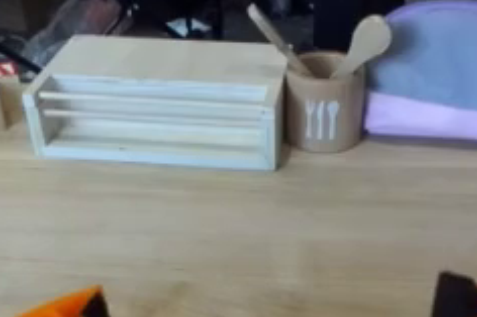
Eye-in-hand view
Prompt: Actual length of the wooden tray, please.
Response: 19.0 cm

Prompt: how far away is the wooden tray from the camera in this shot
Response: 55.2 cm

